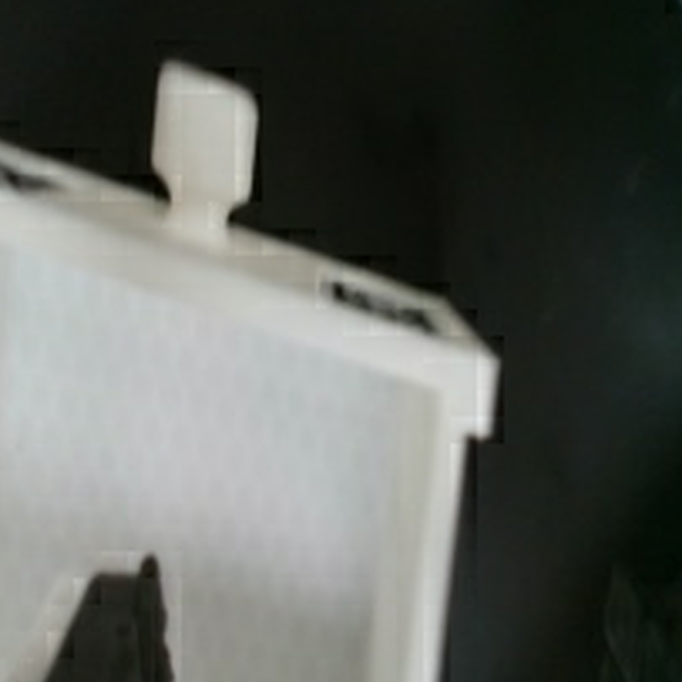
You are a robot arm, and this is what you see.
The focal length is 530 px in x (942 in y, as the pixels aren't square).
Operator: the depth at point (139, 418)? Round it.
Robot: 13 centimetres.
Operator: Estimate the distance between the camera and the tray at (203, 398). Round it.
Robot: 13 centimetres.
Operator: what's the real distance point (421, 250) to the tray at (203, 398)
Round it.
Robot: 6 centimetres.
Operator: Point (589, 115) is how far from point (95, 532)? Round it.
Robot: 13 centimetres.
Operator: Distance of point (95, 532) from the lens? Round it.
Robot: 13 centimetres.
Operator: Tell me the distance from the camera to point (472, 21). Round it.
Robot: 13 centimetres.
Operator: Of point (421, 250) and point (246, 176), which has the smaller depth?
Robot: Point (246, 176).
